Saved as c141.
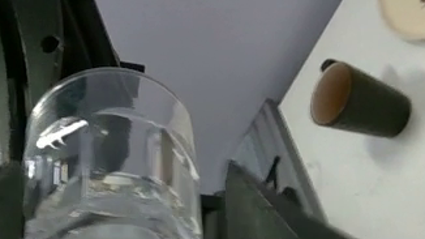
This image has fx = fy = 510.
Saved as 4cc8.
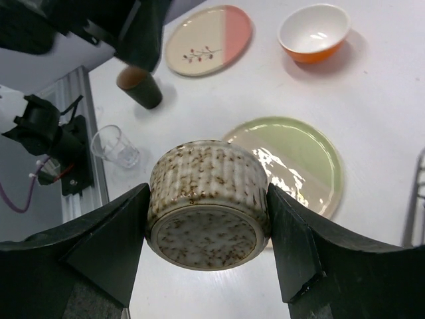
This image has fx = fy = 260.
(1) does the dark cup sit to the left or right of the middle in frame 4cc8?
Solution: left
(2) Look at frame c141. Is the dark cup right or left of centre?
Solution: right
